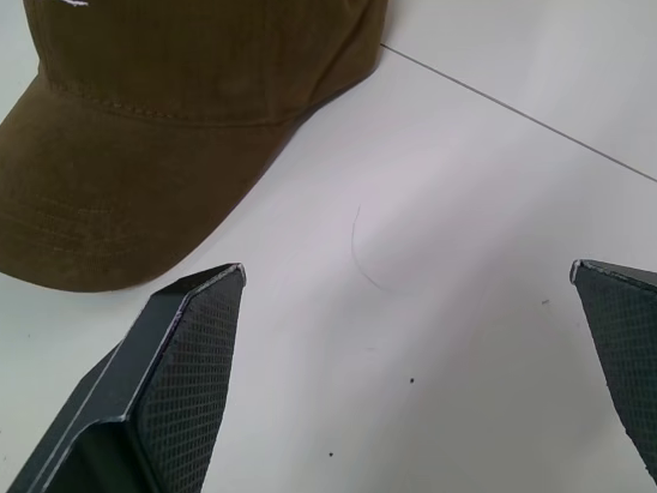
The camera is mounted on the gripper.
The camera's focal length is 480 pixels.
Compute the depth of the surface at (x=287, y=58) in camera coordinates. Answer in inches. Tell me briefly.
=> Along the camera's viewing axis, the surface at (x=287, y=58) is 7.6 in out.
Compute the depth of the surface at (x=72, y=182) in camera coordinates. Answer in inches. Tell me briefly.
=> Along the camera's viewing axis, the surface at (x=72, y=182) is 7.4 in out.
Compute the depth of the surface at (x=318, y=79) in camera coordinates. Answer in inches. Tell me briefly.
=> Along the camera's viewing axis, the surface at (x=318, y=79) is 8.3 in out.
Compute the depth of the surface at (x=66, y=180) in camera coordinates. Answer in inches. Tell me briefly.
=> Along the camera's viewing axis, the surface at (x=66, y=180) is 7.4 in out.
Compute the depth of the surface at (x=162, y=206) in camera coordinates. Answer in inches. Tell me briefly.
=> Along the camera's viewing axis, the surface at (x=162, y=206) is 7.4 in out.
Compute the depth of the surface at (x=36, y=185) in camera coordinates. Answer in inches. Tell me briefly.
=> Along the camera's viewing axis, the surface at (x=36, y=185) is 7.4 in out.
